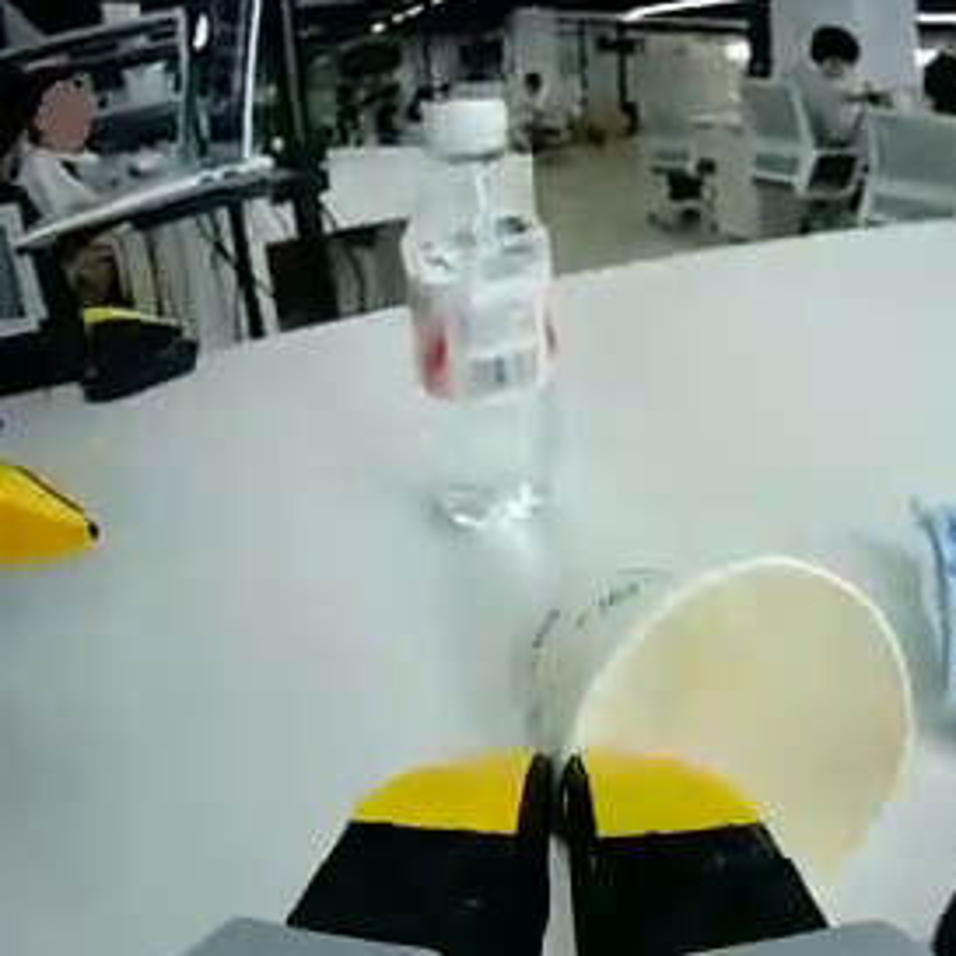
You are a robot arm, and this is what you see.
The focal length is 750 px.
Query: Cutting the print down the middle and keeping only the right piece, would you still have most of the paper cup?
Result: yes
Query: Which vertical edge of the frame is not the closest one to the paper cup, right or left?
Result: left
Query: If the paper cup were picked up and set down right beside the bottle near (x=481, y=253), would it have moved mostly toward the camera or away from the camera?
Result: away from the camera
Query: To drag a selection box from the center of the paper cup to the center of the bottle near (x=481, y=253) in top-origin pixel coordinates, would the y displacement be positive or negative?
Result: negative
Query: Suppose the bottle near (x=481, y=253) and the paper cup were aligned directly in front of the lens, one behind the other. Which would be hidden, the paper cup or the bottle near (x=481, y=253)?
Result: the bottle
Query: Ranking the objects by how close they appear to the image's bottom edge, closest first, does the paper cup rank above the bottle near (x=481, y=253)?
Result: yes
